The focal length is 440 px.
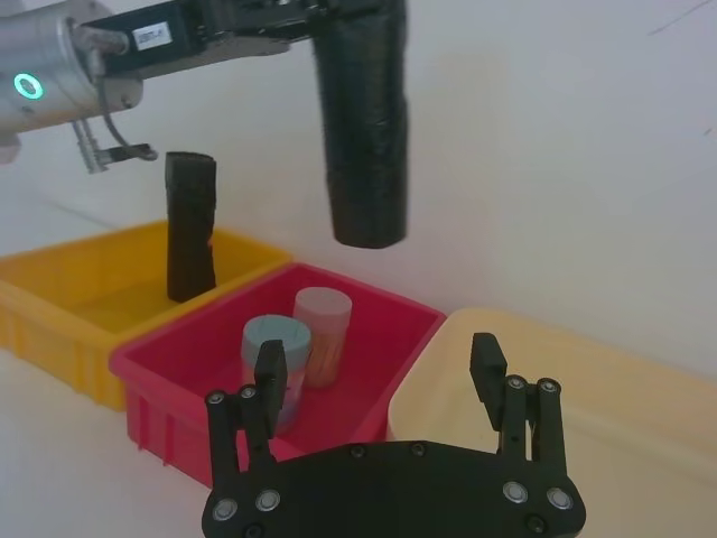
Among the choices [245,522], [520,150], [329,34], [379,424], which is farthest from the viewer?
[520,150]

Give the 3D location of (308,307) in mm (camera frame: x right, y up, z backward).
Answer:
(-44, -33, -375)

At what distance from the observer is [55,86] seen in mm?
222

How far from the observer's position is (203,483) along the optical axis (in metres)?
0.295

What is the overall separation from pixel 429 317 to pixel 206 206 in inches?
10.01

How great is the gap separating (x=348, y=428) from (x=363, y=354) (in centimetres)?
10.7

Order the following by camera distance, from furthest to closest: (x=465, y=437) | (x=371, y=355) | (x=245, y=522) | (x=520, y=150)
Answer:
(x=371, y=355), (x=520, y=150), (x=465, y=437), (x=245, y=522)

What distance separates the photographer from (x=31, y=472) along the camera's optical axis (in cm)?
28.4

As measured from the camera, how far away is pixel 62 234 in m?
0.606

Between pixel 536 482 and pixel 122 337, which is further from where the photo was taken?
pixel 122 337

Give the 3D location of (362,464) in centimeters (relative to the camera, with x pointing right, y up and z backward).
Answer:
(0.0, -5.0, -11.3)

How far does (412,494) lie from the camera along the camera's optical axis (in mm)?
104

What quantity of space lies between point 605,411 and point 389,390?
10.22 inches

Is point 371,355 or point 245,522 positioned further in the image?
point 371,355

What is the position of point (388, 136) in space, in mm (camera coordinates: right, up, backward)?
(14, 66, -218)

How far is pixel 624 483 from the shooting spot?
367 millimetres

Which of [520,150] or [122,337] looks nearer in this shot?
[122,337]

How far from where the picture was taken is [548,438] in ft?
0.433

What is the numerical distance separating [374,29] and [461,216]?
292 millimetres

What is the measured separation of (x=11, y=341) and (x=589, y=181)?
0.531m

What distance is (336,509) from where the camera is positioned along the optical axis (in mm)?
102

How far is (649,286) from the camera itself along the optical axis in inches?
16.46

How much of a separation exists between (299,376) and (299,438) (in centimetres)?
5.9
